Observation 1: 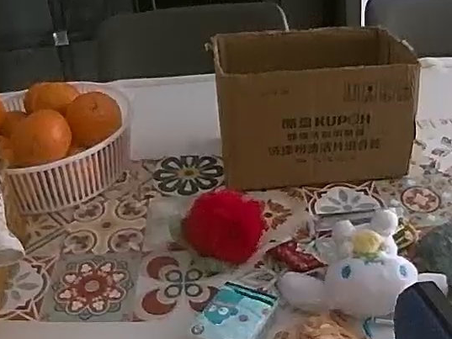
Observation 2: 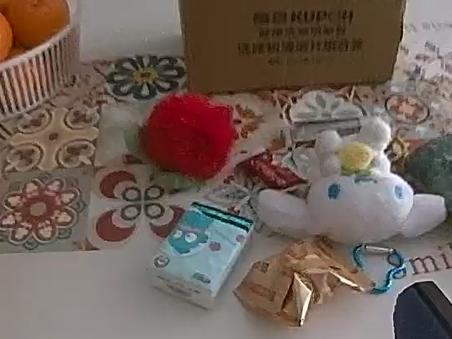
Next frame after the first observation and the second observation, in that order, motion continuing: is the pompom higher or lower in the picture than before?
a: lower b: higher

b

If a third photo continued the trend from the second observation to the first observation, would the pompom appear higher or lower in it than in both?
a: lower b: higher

a

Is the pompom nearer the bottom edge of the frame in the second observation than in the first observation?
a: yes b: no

b

